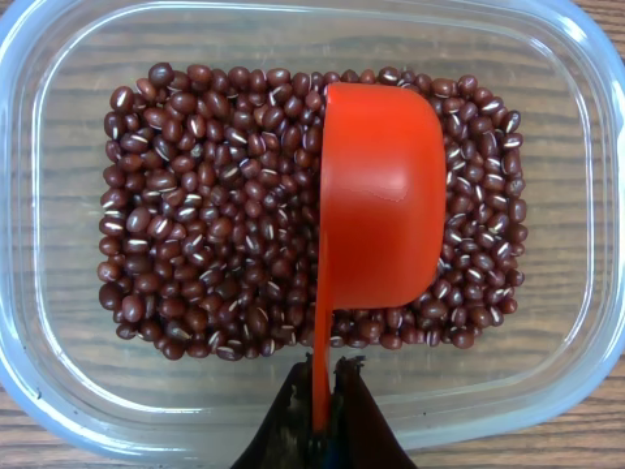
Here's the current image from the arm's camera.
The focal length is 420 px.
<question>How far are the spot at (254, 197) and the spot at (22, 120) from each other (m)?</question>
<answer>My estimate is 0.098 meters.</answer>
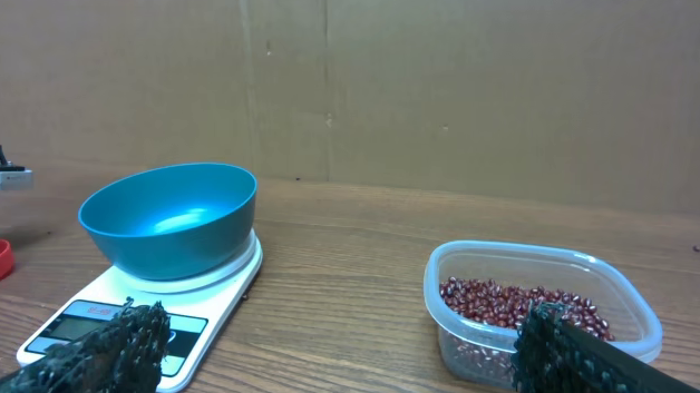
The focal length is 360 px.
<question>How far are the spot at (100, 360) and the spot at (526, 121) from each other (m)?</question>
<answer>My estimate is 0.586 meters.</answer>
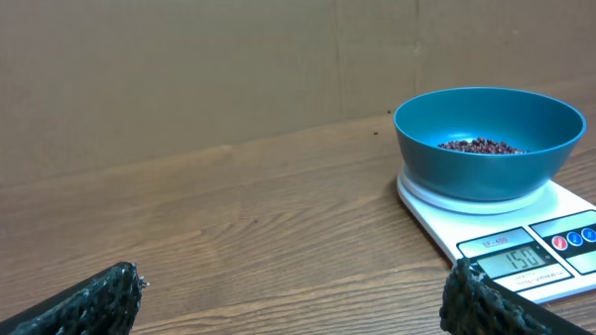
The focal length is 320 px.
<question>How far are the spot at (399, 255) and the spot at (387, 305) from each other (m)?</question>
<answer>My estimate is 0.060 meters.</answer>
